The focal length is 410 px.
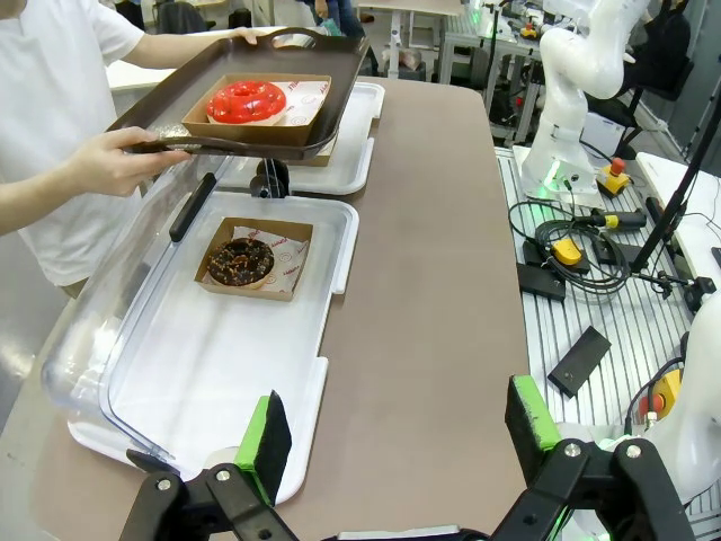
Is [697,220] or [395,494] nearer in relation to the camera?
[395,494]

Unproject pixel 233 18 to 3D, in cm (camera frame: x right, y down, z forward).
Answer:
(-122.6, -250.9, 330.1)

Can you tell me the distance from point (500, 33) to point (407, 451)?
233.8 centimetres

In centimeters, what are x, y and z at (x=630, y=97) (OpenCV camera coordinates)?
(226.5, -149.3, 265.2)

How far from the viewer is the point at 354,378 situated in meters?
0.476

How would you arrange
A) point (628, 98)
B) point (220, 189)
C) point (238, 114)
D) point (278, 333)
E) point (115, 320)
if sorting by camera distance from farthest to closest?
point (628, 98) → point (220, 189) → point (278, 333) → point (238, 114) → point (115, 320)

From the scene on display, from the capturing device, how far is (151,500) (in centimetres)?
8.1

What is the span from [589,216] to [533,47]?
5.139 ft

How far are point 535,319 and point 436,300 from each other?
0.281 m

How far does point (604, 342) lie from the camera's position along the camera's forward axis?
65.7 cm

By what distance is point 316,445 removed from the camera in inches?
16.56

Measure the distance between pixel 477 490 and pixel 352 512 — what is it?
13.6 cm

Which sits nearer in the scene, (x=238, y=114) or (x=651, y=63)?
(x=238, y=114)

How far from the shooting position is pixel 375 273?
1.909 ft

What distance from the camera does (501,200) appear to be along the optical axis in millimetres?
703

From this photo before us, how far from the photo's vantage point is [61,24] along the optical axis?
0.420 m

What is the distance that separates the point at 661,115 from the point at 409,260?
3975mm

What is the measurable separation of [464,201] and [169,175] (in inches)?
19.03

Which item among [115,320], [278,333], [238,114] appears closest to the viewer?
[115,320]

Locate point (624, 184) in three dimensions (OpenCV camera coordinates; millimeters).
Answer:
(729, -252, 940)

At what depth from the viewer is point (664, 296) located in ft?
2.267

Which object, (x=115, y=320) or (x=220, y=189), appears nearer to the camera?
(x=115, y=320)

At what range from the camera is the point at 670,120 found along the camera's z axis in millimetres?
2795
